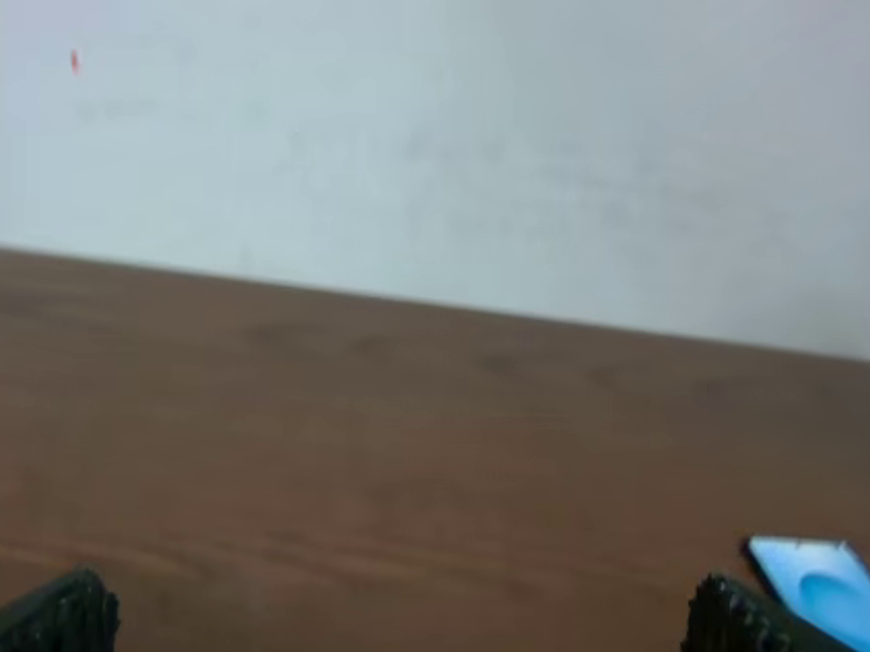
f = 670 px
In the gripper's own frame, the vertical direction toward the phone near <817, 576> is down.
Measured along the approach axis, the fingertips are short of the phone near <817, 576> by 9.3 in.
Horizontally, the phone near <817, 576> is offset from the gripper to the right.
